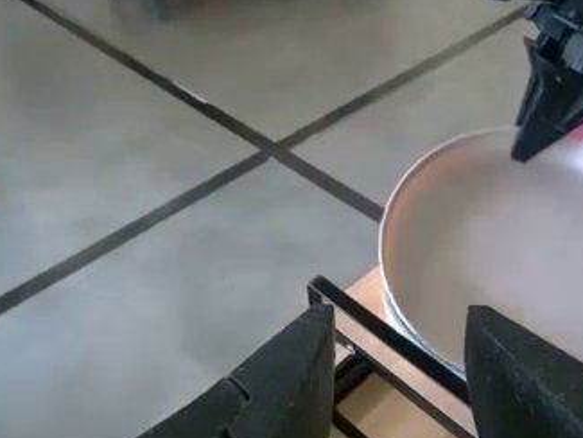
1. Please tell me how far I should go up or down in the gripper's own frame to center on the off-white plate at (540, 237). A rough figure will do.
down by 9 centimetres
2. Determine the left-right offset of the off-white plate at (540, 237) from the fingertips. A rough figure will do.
right by 12 centimetres
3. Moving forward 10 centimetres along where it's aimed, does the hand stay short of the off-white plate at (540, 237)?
yes
